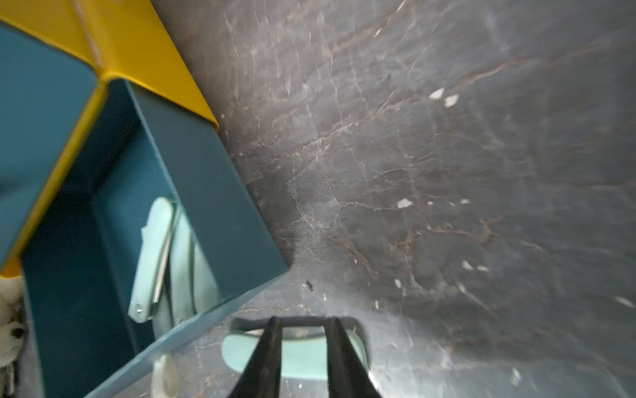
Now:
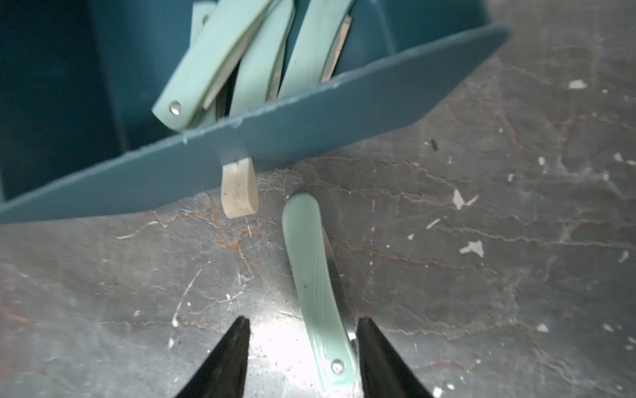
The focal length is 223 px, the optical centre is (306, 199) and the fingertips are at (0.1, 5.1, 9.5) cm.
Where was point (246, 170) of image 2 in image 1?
[163, 364]
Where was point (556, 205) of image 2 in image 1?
[426, 326]
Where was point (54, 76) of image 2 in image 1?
[78, 309]
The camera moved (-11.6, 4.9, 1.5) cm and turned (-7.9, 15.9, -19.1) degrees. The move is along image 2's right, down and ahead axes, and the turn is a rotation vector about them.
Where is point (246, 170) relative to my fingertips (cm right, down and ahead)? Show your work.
Same point in image 1: (163, 364)
Lens distortion: small
Corrected for the turn = (163, 364) rotated by (7.9, -15.9, 19.1) degrees = (16, 285)
Disparity in x = 16 - 246 = -230 px
Pixels from centre = 16 - 306 = -290 px
Depth = (focal length * move right - pixels from centre * move ahead) / disparity = (223 * (-11.6) - (-290) * 1.5) / (-230) = (-2586.8 - (-435)) / (-230) = -2151.8 / (-230) = 9.4 cm
Right of the camera = (x - centre x) * depth / focal length = (246 - 306) * 9.4 / 223 = -2.5 cm
Down from the camera = (y - centre y) * depth / focal length = (170 - 199) * 9.4 / 223 = -1.2 cm
Offset = (right, down, depth) - fingertips = (-2.5, -1.2, 9.4) - (0.1, 5.1, 9.5) = (-2.6, -6.3, -0.1) cm
Between the fingers? no
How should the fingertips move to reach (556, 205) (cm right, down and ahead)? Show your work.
Same point in image 1: (426, 326)
Lens distortion: small
Corrected for the turn = (426, 326) rotated by (7.9, -15.9, 19.1) degrees = (315, 299)
Disparity in x = 315 - 556 = -241 px
Pixels from centre = 315 - 306 = 9 px
Depth = (focal length * move right - pixels from centre * move ahead) / disparity = (223 * (-11.6) - 9 * 1.5) / (-241) = (-2586.8 - 13.5) / (-241) = -2600.3 / (-241) = 10.8 cm
Right of the camera = (x - centre x) * depth / focal length = (556 - 306) * 10.8 / 223 = 12.1 cm
Down from the camera = (y - centre y) * depth / focal length = (205 - 199) * 10.8 / 223 = 0.3 cm
Offset = (right, down, depth) - fingertips = (12.1, 0.3, 10.8) - (0.1, 5.1, 9.5) = (12.0, -4.8, 1.3) cm
Between the fingers? no
